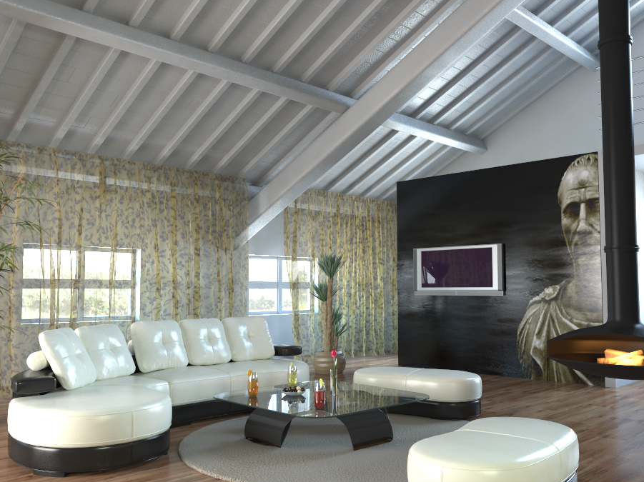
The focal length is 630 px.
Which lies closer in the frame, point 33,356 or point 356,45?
point 33,356

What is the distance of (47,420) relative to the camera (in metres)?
3.60

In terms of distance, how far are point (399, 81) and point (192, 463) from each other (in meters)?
4.82

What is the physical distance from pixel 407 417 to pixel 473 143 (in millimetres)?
5615

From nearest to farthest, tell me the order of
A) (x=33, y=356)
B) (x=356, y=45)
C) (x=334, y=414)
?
(x=334, y=414) < (x=33, y=356) < (x=356, y=45)

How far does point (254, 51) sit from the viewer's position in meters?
6.53

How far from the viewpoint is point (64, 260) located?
11697mm

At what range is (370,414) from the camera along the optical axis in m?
4.17

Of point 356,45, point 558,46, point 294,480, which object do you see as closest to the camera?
point 294,480

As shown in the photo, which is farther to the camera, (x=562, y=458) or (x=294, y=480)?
(x=294, y=480)

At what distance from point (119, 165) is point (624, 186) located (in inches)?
369

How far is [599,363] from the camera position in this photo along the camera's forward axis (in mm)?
4541

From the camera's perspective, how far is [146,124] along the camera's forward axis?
707cm

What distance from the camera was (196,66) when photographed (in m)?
6.15

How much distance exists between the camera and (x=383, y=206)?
58.1ft

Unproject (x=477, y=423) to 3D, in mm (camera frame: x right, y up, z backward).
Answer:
(809, -950, -3274)

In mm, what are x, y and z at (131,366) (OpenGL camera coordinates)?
(-1520, -1006, -5065)

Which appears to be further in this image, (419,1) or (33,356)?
(419,1)

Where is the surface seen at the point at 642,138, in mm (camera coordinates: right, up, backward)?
(4229, 1356, -8345)

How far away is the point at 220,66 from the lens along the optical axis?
6302 mm

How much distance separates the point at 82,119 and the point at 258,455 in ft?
14.2

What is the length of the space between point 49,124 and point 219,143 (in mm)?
2011

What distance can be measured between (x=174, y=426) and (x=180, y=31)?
3567mm
